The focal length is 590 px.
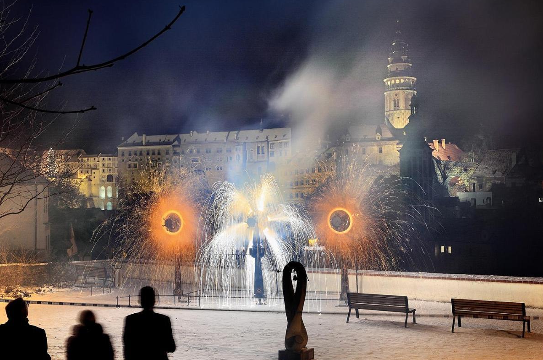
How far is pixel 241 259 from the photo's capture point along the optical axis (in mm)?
27463

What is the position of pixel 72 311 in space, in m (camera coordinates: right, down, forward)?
(-6.28, 4.15, 18.55)

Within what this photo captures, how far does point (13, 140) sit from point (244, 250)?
11.2 metres

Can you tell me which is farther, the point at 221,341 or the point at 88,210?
the point at 88,210

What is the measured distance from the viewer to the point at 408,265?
149 ft

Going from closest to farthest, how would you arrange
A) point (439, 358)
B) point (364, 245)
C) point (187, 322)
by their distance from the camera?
point (439, 358)
point (187, 322)
point (364, 245)

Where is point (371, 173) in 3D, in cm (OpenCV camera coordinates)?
(1177, -78, 6947)

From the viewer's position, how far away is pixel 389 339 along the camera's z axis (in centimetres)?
1395

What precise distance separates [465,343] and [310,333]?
3764mm

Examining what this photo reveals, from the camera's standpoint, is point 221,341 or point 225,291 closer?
point 221,341

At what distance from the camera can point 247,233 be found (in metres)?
27.1

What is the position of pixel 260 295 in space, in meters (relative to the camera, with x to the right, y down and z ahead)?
(-0.41, 4.11, 21.01)

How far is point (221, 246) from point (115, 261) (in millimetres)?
6450

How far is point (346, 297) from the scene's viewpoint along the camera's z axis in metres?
20.4

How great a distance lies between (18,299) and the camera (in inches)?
236

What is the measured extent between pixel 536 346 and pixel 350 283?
9109 mm

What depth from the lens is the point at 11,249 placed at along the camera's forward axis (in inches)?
1354

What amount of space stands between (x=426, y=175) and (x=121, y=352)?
68.6 m

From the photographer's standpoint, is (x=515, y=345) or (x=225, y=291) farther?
(x=225, y=291)

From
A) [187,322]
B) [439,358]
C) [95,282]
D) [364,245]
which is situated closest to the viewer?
[439,358]

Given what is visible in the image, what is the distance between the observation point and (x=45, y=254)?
32362mm

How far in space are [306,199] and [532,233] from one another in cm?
2195

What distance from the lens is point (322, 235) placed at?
21.8 meters
